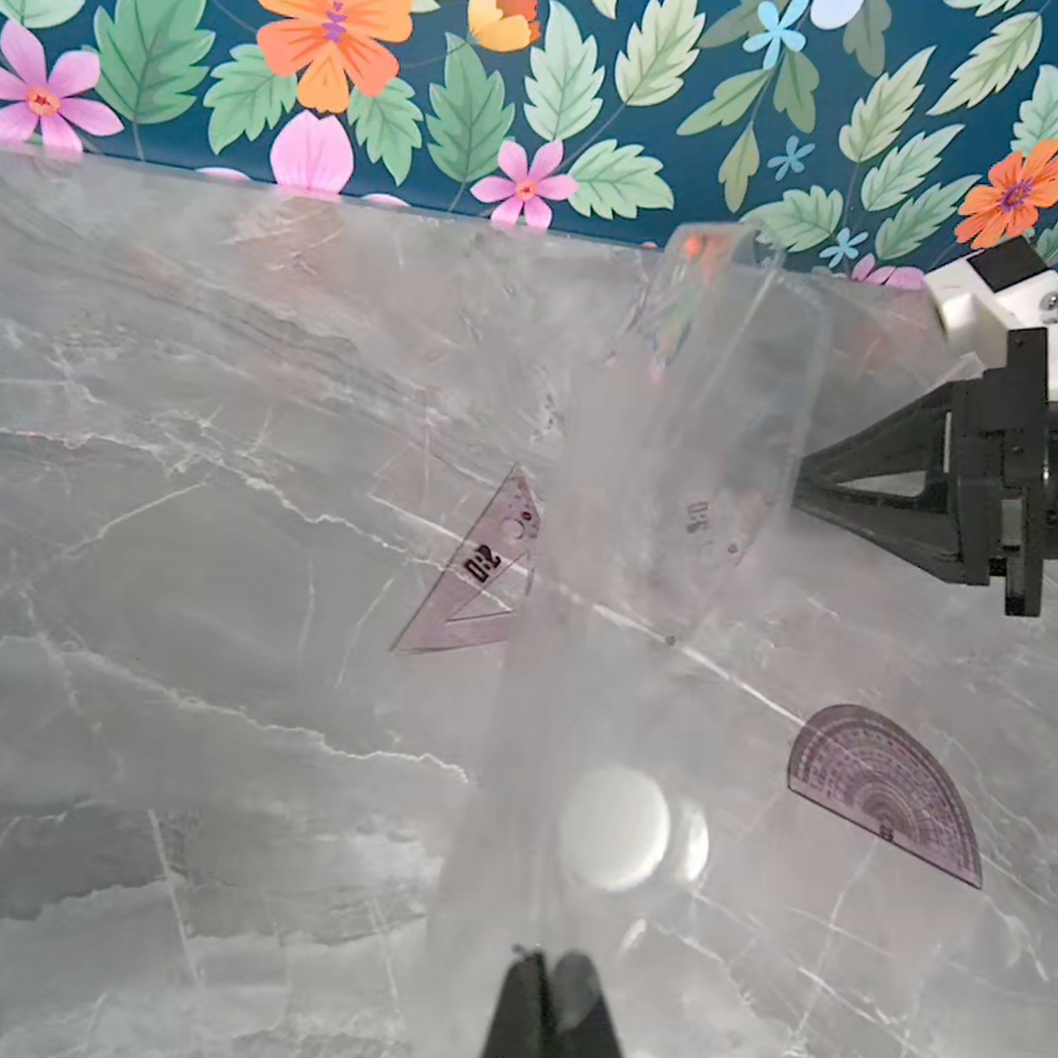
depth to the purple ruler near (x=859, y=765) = 38.0 centimeters
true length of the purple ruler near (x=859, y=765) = 9.3 centimeters
